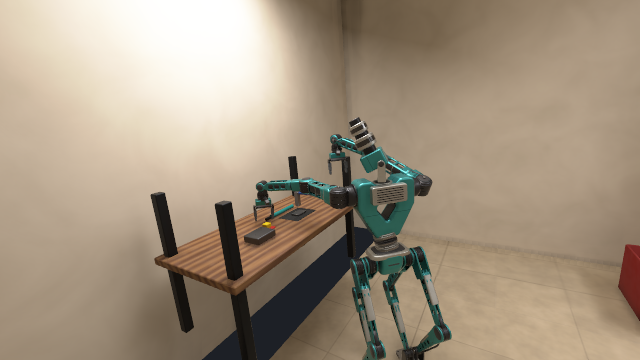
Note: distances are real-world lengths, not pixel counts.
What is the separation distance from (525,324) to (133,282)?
2.413 meters

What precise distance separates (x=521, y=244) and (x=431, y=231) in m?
0.832

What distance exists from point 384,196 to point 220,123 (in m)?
1.181

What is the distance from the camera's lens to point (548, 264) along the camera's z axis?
8.238ft

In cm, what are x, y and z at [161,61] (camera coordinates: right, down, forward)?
(-85.1, -63.6, 150.1)

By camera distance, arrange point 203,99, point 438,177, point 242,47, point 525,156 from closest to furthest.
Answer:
point 203,99, point 242,47, point 525,156, point 438,177

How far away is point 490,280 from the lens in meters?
2.357

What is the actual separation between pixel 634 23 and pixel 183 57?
10.248ft

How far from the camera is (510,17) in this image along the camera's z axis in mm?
2380

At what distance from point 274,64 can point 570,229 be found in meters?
2.961

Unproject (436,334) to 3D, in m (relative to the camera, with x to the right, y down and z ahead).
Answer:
(0.562, 0.745, 1.349)

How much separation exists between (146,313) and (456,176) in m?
2.834

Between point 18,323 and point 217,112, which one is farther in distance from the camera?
point 217,112

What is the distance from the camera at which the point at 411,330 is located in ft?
6.236

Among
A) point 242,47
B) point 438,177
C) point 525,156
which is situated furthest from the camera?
point 438,177

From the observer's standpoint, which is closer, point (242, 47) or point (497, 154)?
point (242, 47)

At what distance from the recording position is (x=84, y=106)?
1232mm

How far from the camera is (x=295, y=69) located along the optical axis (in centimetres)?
248.3

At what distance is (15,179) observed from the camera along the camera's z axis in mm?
1066

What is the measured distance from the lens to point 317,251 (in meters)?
2.955

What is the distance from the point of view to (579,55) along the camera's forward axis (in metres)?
2.216

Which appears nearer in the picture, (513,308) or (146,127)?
(146,127)

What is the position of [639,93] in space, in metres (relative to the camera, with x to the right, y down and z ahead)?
(2.395, -0.648, 2.096)
